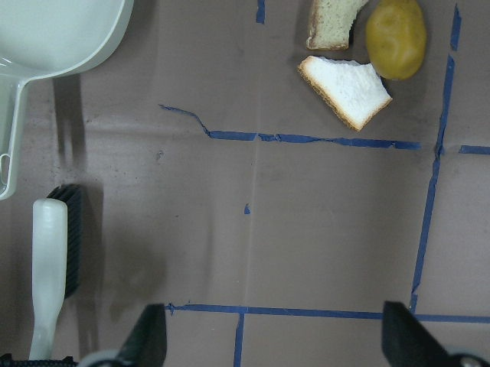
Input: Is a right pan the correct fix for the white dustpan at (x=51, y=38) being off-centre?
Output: no
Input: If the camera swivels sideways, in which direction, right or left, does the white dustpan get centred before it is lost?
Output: left
